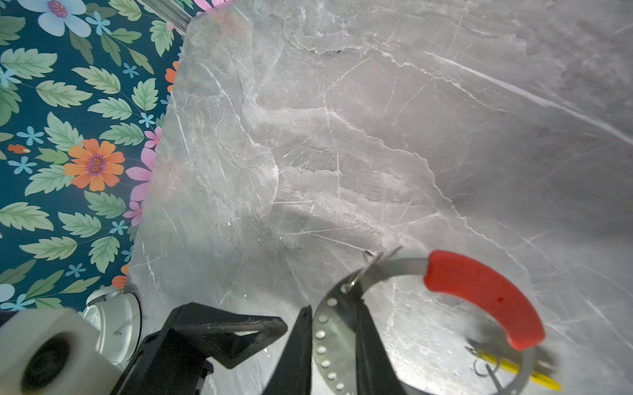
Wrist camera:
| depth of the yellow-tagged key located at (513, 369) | 168 mm |
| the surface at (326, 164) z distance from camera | 277 mm |
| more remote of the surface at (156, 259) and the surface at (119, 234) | The surface at (119, 234) |
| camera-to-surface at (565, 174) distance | 171 mm |
